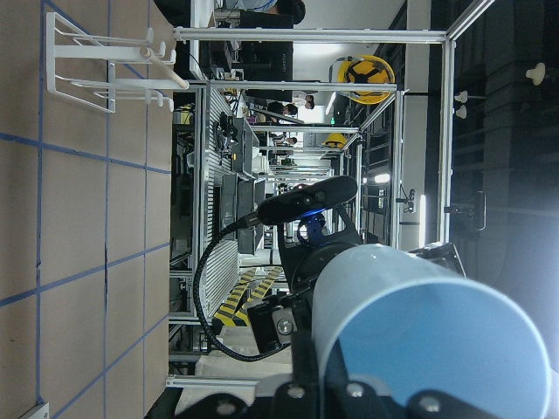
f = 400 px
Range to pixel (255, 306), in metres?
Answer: 0.263
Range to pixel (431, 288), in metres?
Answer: 0.177
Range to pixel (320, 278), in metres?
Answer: 0.187
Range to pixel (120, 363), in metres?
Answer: 1.002
